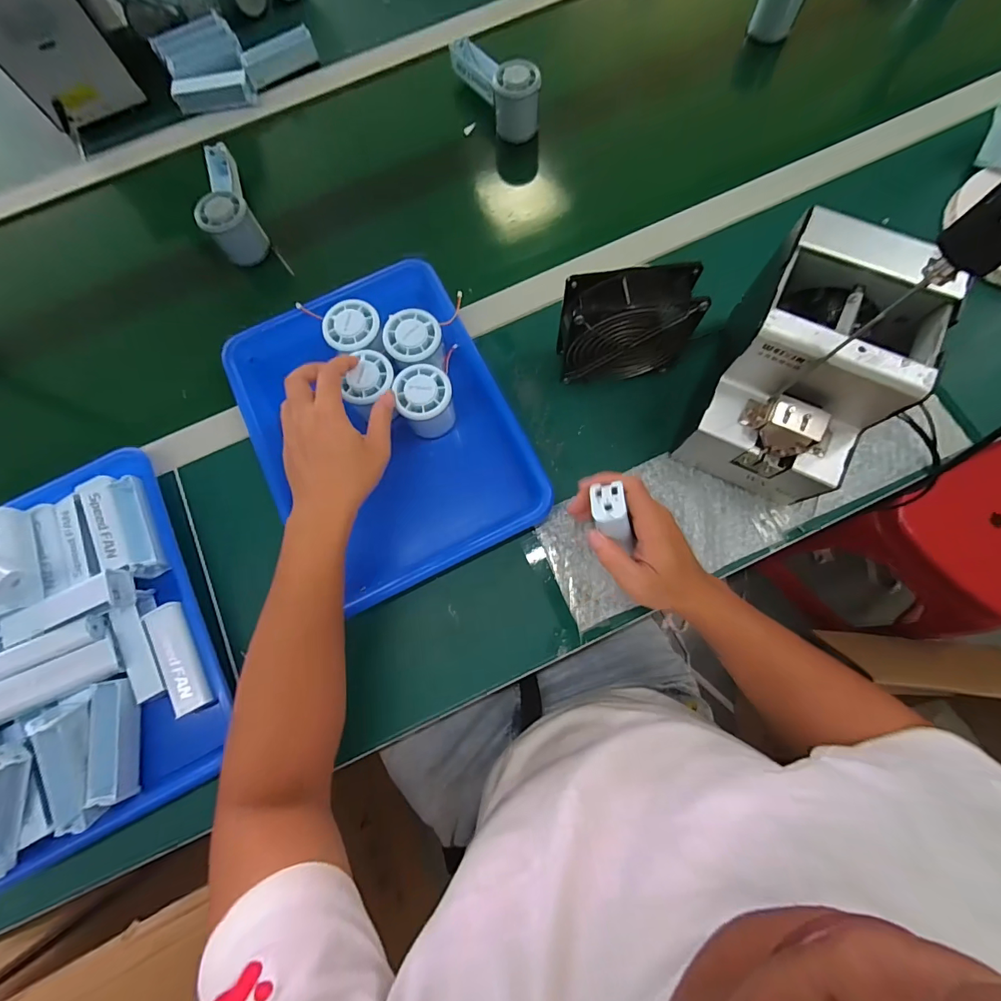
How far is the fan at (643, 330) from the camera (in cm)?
42.3
